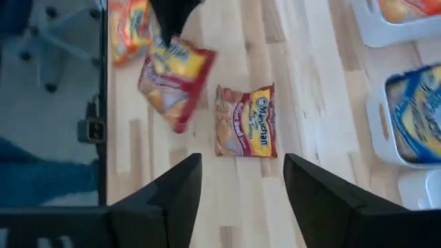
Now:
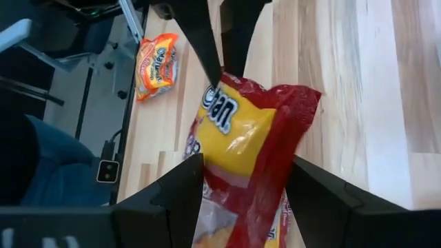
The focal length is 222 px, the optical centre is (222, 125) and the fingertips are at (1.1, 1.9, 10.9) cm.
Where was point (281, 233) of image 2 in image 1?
[271, 140]
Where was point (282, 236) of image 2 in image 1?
[272, 143]
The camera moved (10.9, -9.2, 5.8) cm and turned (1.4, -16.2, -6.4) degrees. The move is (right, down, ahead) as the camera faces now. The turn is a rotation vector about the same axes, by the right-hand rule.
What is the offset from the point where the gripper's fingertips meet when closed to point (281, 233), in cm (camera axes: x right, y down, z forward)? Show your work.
In image 1: (271, 140)
Lens distortion: small
Without the rotation = (271, 140) rotated by (-1.4, 16.2, 6.4) degrees = (341, 157)
Disparity in y = 157 - 233 = -76 px
Pixels from centre = 157 - 125 = 32 px
Depth = (focal length × move down - pixels from centre × move ahead) / disparity = (222 × (-9.2) - 32 × 5.8) / (-76) = (-2042.4 - 185.6) / (-76) = -2228 / (-76) = 29.3 cm
Right of the camera = (x - centre x) × depth / focal length = (281 - 222) × 29.3 / 222 = 7.8 cm
Down from the camera = (y - centre y) × depth / focal length = (233 - 125) × 29.3 / 222 = 14.3 cm
Offset = (right, down, depth) - fingertips = (7.8, 14.3, 29.3) - (1.1, 1.9, 10.9) = (6.7, 12.4, 18.4) cm
If I closed now, would that point be between the fingertips? no
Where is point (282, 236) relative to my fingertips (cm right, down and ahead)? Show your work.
In image 1: (272, 143)
Lens distortion: small
Without the rotation = (272, 143) rotated by (-1.4, 16.2, 6.4) degrees = (342, 161)
Disparity in y = 161 - 236 = -75 px
Pixels from centre = 161 - 125 = 36 px
Depth = (focal length × move down - pixels from centre × move ahead) / disparity = (222 × (-9.2) - 36 × 5.8) / (-75) = (-2042.4 - 208.8) / (-75) = -2251.2 / (-75) = 30.0 cm
Right of the camera ≈ 8.1 cm
Down from the camera ≈ 15.2 cm
Offset = (right, down, depth) - fingertips = (8.1, 15.2, 30.0) - (1.1, 1.9, 10.9) = (7.0, 13.3, 19.1) cm
If I closed now, would that point be between the fingertips? no
